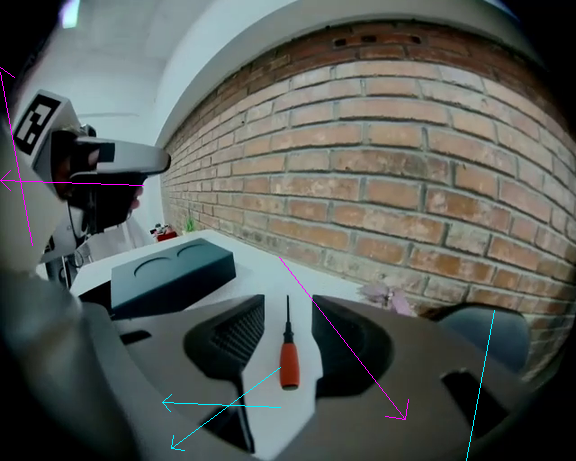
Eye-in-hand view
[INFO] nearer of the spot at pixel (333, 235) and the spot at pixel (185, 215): the spot at pixel (333, 235)
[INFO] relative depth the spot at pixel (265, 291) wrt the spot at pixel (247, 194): -16.5 centimeters
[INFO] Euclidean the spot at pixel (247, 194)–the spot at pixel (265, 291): 30.3 centimeters
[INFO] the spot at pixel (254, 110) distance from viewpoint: 34.4 centimeters
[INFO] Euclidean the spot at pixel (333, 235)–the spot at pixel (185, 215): 101.4 centimeters
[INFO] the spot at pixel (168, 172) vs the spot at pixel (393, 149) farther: the spot at pixel (168, 172)
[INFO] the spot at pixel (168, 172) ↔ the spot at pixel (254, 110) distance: 128.2 centimeters
